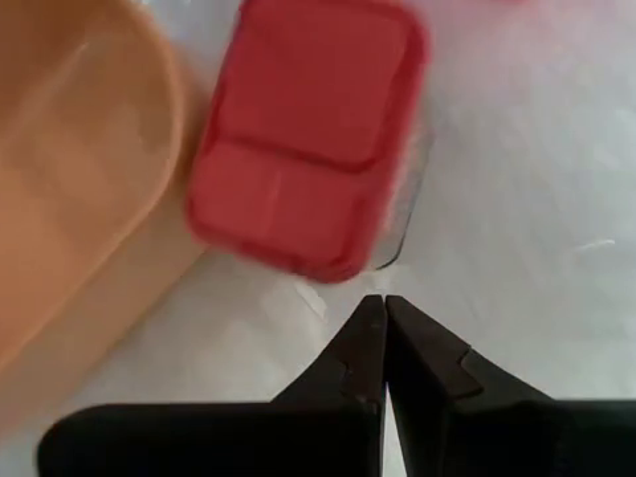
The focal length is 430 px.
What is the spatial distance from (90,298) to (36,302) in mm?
113

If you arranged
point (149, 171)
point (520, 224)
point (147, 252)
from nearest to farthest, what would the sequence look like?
point (147, 252) → point (520, 224) → point (149, 171)

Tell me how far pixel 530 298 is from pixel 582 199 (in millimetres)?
42

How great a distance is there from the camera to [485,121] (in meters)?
0.167

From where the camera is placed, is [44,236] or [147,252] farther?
[44,236]

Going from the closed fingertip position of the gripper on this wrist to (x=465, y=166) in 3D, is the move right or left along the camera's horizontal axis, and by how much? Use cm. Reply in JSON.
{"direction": "right", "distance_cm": 4.1}

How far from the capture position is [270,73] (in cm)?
10.4

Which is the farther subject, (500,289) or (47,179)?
(47,179)

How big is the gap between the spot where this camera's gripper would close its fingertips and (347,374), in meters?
0.045

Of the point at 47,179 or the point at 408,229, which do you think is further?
the point at 47,179

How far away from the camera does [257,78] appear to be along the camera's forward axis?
0.344 ft

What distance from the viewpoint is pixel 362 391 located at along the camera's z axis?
61mm

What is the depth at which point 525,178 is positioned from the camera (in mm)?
162

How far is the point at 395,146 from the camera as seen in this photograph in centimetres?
9.8

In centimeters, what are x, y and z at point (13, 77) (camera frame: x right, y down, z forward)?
(-14.2, -7.6, 21.1)

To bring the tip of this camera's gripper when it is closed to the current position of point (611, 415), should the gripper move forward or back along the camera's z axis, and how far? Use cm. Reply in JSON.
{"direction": "back", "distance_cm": 7.5}

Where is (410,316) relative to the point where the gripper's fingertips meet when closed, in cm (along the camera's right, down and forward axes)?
(0.1, -0.2, -1.8)

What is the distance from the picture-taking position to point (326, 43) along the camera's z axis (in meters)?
0.101

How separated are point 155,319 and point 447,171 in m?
0.146

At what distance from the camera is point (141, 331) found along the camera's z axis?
0.677 feet

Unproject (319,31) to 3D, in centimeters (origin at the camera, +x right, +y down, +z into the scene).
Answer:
(0.1, -4.9, 10.1)

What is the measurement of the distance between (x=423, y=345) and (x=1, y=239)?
0.766ft

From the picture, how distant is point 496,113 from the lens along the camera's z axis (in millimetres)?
166

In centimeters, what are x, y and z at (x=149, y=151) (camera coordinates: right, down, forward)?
(-7.7, -4.0, 20.3)

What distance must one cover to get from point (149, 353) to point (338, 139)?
15.4 centimetres

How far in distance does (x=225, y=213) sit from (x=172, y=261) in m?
0.065

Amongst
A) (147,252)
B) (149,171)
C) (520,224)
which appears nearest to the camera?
(147,252)
